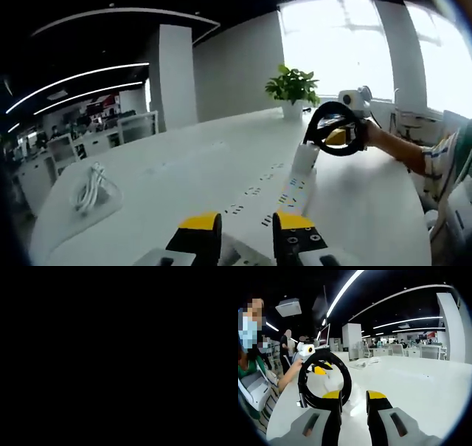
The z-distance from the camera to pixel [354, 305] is 2.93 metres.
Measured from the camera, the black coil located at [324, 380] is 0.37 metres away.
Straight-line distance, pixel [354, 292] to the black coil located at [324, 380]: 2.89 metres.
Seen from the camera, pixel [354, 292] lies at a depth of 2.01 metres.
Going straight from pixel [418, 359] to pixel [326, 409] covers 0.87 metres.
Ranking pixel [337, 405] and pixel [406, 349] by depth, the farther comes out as pixel [406, 349].
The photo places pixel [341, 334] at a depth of 5.55 metres.
